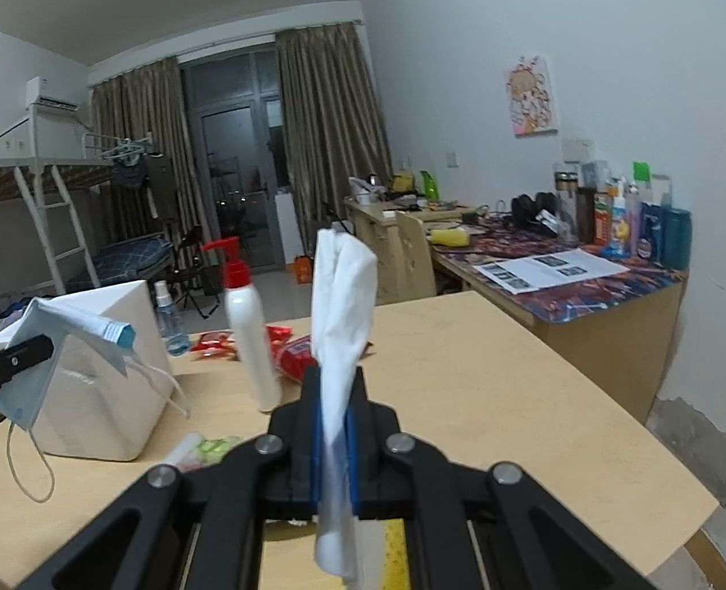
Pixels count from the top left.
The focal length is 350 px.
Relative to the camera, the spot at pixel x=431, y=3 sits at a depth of one hundred fifty-seven centimetres.
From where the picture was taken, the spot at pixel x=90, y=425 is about twenty-six centimetres away.
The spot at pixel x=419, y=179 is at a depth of two hundred seventy-six centimetres.
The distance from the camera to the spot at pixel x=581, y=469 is twenty-four centimetres.
